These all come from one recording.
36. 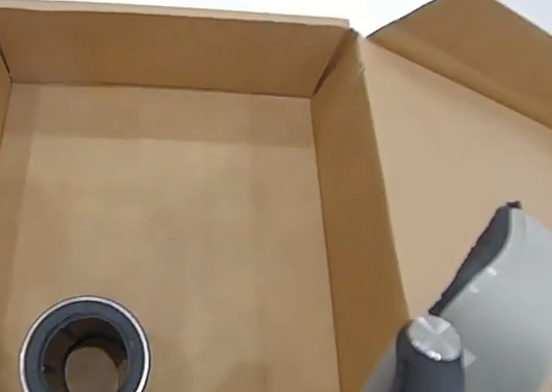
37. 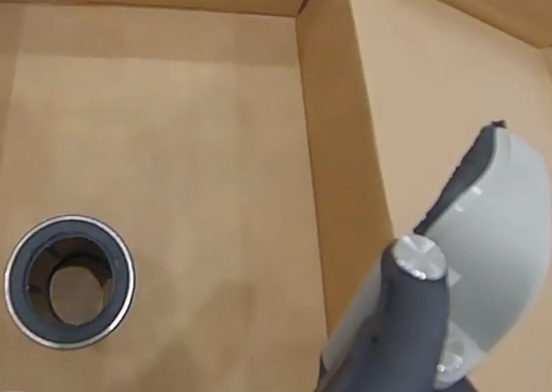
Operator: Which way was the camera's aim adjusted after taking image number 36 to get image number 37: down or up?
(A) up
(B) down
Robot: (B) down
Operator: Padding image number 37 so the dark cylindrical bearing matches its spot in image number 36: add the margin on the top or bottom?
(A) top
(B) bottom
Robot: (A) top
